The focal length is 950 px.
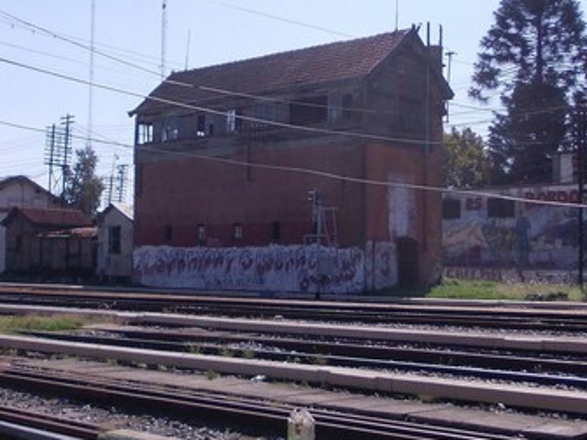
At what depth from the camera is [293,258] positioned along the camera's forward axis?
140 feet

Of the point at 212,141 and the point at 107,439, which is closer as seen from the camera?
the point at 107,439

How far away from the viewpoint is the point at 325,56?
4574 cm

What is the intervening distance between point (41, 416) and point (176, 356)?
5.49m

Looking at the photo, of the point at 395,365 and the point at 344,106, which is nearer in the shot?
the point at 395,365

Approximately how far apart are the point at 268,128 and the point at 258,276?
7.09 m

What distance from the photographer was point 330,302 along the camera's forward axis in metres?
30.6

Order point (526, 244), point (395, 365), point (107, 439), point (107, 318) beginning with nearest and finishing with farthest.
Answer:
point (107, 439)
point (395, 365)
point (107, 318)
point (526, 244)

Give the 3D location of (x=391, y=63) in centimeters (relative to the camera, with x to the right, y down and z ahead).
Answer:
(454, -722, 4384)

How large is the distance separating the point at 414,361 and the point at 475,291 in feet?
76.1

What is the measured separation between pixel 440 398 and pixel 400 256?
102 ft

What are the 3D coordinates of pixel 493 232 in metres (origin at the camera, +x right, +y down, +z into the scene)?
(13.26, 0.81, 63.16)

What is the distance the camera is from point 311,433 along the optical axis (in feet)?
11.0

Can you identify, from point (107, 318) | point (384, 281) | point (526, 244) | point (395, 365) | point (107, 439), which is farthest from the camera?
point (526, 244)

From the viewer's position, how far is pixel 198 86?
163 feet

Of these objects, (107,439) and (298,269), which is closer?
(107,439)

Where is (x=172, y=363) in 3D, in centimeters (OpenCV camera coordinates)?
(-201, 239, 1593)

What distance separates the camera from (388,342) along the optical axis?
60.8 feet

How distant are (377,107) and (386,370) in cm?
2925

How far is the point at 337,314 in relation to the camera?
24.4 meters

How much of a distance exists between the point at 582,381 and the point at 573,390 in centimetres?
23

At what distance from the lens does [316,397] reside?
12378 mm

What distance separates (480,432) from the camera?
9956 millimetres
